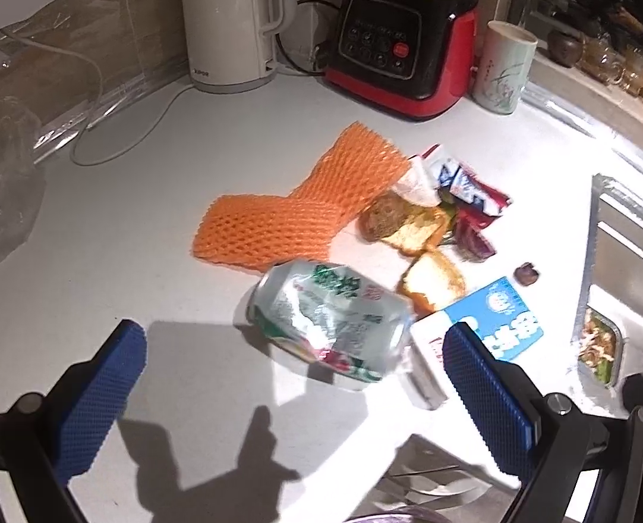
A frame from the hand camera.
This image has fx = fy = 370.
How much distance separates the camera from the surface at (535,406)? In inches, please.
2.9 inches

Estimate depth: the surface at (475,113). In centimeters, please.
51.3 centimeters

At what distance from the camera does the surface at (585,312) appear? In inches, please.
12.4 inches

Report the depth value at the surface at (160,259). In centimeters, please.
33.3 centimeters

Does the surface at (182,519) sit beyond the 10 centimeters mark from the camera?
yes

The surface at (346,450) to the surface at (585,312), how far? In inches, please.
11.1 inches

